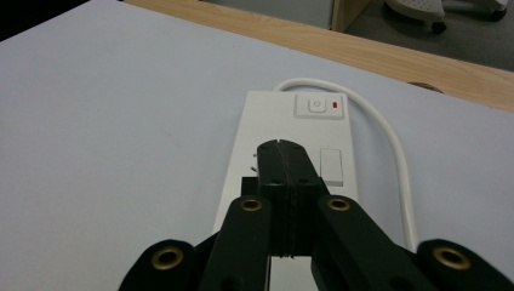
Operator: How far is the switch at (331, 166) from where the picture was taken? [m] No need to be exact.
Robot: 0.18 m.
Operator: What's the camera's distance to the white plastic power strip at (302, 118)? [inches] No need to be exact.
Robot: 8 in.
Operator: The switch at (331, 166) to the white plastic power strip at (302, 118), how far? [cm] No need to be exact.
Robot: 5 cm.
